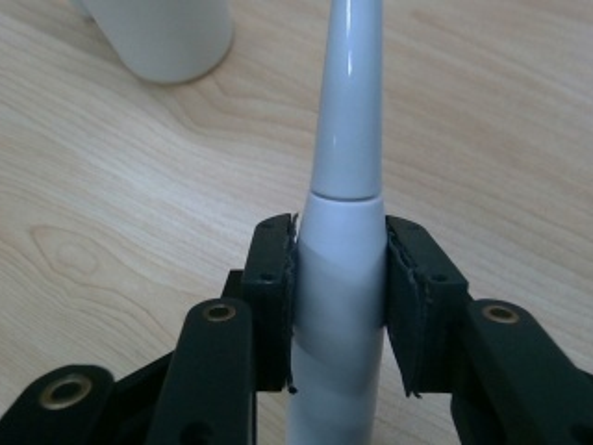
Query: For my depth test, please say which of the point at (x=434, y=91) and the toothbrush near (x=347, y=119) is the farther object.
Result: the point at (x=434, y=91)
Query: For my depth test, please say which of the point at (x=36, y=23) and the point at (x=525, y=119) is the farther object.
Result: the point at (x=36, y=23)
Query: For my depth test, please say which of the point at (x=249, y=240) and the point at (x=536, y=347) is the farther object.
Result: the point at (x=249, y=240)
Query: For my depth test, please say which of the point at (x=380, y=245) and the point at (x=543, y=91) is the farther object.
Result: the point at (x=543, y=91)
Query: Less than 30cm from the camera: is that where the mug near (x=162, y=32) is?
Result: yes
